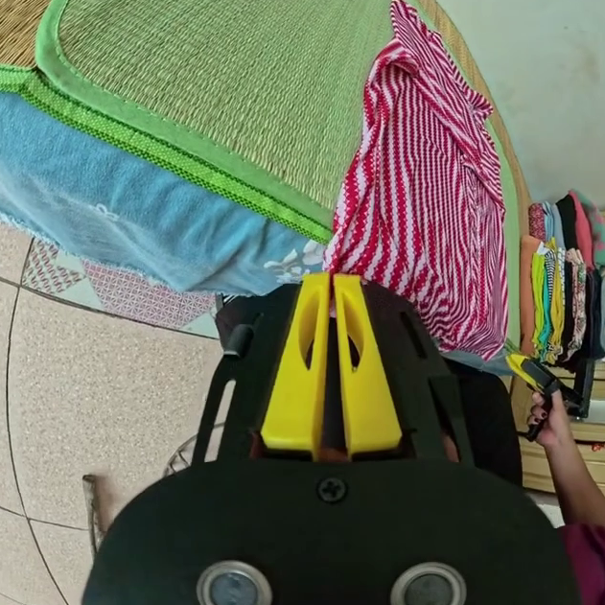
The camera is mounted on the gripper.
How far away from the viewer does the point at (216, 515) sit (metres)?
Roughly 0.046 m from the viewpoint.
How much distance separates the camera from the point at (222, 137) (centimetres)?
Its depth is about 16.6 cm.
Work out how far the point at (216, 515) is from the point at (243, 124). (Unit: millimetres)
Around 223 mm.
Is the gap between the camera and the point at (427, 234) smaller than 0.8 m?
yes
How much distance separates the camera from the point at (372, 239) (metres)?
Estimated at 0.263 m.
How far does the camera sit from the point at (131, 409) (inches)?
I'd say 28.2 in.
